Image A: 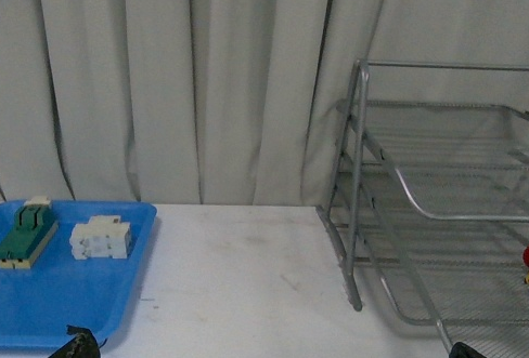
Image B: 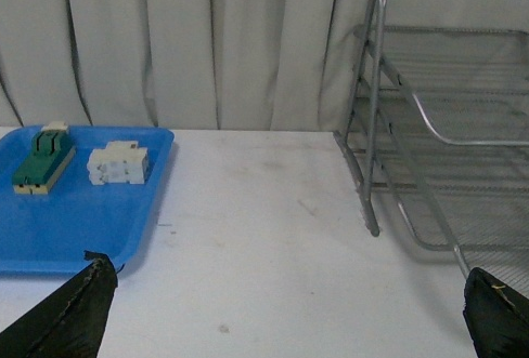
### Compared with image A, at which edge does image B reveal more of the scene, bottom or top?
Bottom.

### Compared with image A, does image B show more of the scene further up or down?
Down.

